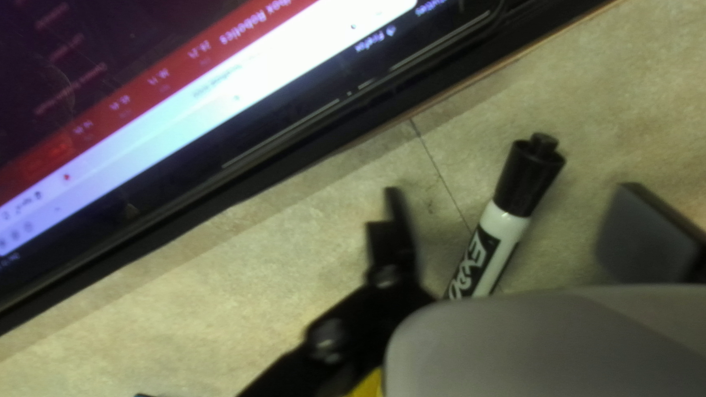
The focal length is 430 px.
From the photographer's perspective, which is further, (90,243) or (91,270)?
(91,270)

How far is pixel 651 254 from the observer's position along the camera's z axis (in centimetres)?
13.0

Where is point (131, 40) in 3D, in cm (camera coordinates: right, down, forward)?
(-6.5, -4.6, 12.4)

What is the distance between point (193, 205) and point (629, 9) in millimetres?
156

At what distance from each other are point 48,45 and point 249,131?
6.6 cm

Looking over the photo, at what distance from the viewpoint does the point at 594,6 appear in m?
0.129

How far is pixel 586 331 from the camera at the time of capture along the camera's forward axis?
0.243 feet

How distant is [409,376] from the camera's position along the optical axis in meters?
0.070

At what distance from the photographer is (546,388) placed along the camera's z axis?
2.56 inches

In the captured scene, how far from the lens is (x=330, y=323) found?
0.102 meters

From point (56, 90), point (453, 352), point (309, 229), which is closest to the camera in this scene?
point (453, 352)

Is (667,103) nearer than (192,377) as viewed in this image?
Yes

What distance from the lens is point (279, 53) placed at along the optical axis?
120 mm

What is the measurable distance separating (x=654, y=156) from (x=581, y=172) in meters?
0.027

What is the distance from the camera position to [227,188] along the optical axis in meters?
0.151

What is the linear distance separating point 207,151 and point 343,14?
56 millimetres

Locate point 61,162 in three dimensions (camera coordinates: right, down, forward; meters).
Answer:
(-0.094, -0.012, 0.137)

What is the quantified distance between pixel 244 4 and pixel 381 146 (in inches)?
2.41

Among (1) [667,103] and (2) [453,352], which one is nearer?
(2) [453,352]

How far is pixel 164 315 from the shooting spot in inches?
7.38

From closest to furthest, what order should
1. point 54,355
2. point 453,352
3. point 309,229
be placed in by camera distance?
1. point 453,352
2. point 309,229
3. point 54,355

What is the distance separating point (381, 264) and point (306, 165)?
0.051 m

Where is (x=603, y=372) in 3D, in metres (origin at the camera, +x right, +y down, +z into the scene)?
(0.039, 0.027, 0.067)
